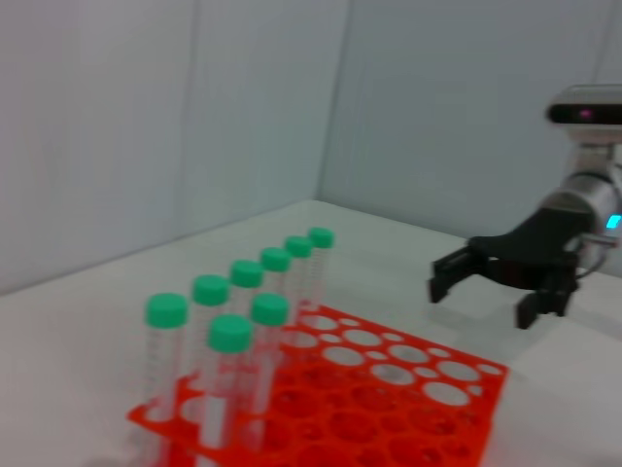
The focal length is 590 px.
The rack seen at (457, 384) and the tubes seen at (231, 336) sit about 19 centimetres from each other.
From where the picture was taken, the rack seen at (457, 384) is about 40 centimetres away.
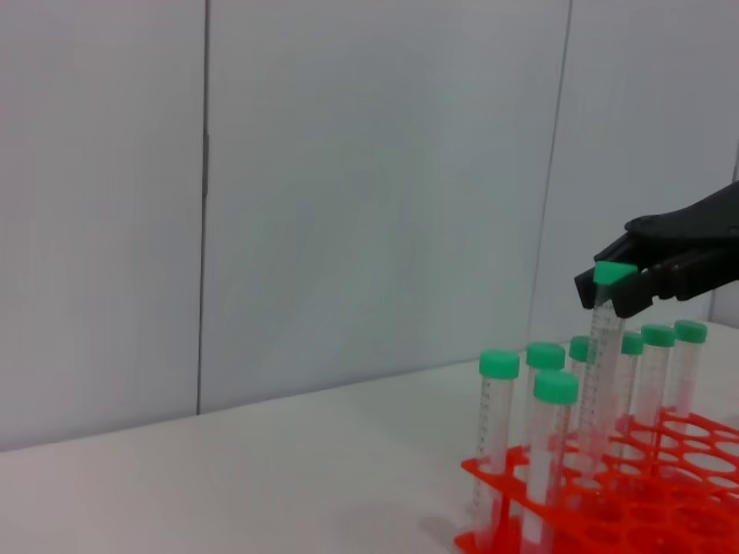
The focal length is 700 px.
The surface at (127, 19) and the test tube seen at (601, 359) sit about 37 centimetres from each other.
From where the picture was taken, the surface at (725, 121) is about 91 centimetres away.
